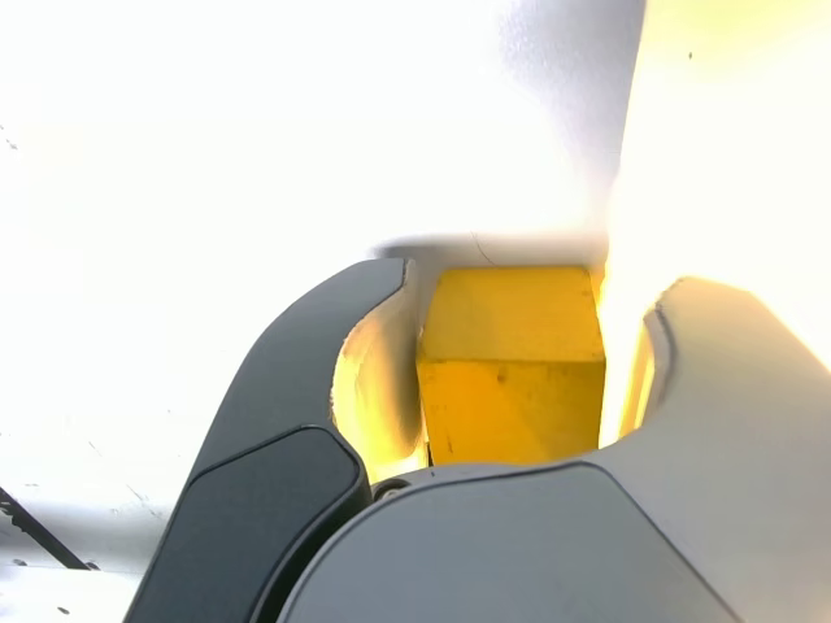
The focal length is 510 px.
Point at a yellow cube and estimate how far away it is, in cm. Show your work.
Pixel: (512, 360)
Opposite edges: (417, 366), (604, 364)
Span in pixels = sqrt((604 - 417)**2 + (366 - 364)**2) = 187 px
Actual span ~ 3.9 cm
Depth = focal length * actual span / span in pixels = 510 * 3.9 / 187 = 10.6 cm
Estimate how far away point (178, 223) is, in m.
0.153
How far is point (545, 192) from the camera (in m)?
0.125
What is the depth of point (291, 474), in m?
0.068
